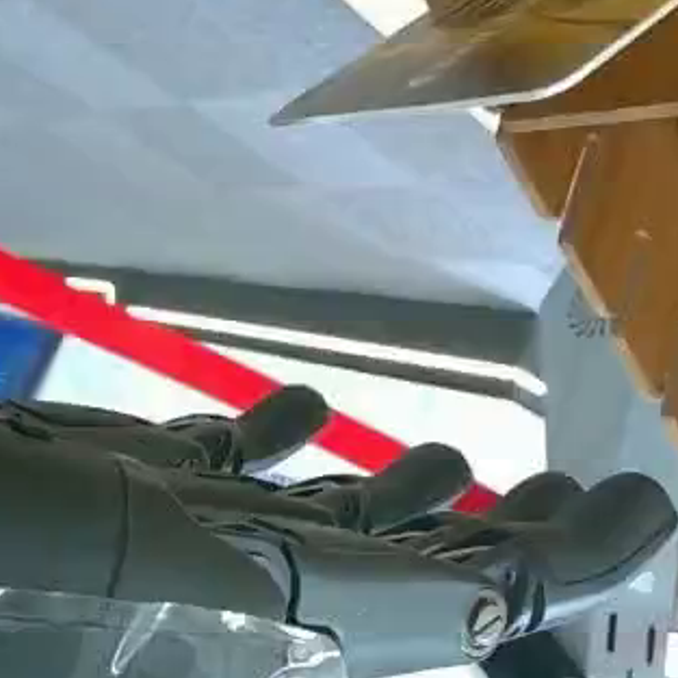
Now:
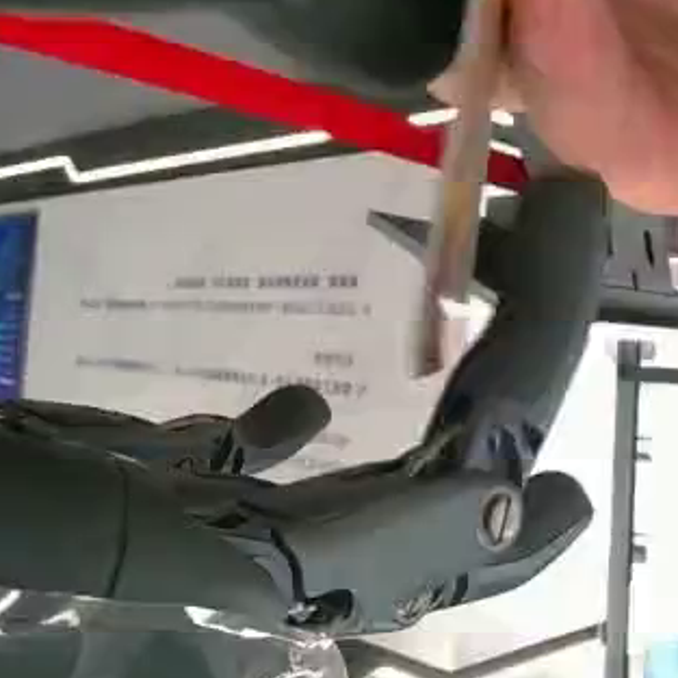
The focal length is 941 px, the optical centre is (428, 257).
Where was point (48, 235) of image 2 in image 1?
[69, 351]
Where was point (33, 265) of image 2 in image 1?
[47, 371]
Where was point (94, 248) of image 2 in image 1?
[109, 373]
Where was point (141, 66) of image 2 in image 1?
[220, 382]
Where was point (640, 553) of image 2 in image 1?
out of view
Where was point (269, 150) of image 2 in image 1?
[304, 343]
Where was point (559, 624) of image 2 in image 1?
out of view
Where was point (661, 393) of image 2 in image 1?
out of view
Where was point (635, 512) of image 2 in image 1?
out of view
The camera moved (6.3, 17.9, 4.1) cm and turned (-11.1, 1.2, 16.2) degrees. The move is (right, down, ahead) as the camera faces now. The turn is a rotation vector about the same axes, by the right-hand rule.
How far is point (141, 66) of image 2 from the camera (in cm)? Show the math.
Match in image 1: (220, 382)
Lens distortion: small
With the camera's turn undone = (220, 382) rotated by (11.1, -1.2, -16.2) degrees = (220, 257)
Parallax in y = 257 - 66 = 191 px
Pixels from centre = 257 - 257 = 0 px
Depth = (focal length * move down - pixels from centre * move ahead) / parallax = (941 * 17.9 - 0 * 4.1) / 191 = (16843.9 - 0) / 191 = 16843.9 / 191 = 88.2 cm
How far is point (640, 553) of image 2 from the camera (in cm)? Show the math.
Match in image 1: out of view, so can't triangulate
Depth ~ 335.8 cm
